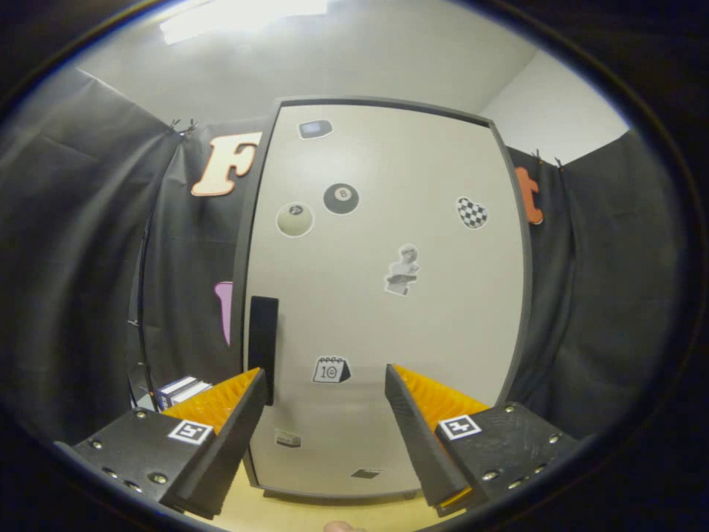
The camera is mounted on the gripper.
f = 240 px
Q: How much further from the lens than the spot at x=340, y=154 is the spot at x=126, y=212?
A: 28.1 cm
B: 61.5 cm
C: 134.2 cm
A: A: 28.1 cm
Q: How much further from the lens than the spot at x=447, y=431 is the spot at x=324, y=215?
A: 25.2 cm
B: 9.5 cm
C: 15.5 cm
D: 41.2 cm
A: C: 15.5 cm
Q: Compute the depth of the spot at x=325, y=166 in camera coordinates.
A: 23.2 cm
B: 87.5 cm
C: 45.1 cm
A: A: 23.2 cm
Q: The spot at x=154, y=282 is how far from the camera?
A: 128.8 cm
B: 60.2 cm
A: B: 60.2 cm
Q: Where along the depth axis is the spot at x=216, y=230, counting from the camera?
A: 651.9 cm
B: 65.4 cm
C: 303.0 cm
D: 140.8 cm
A: B: 65.4 cm
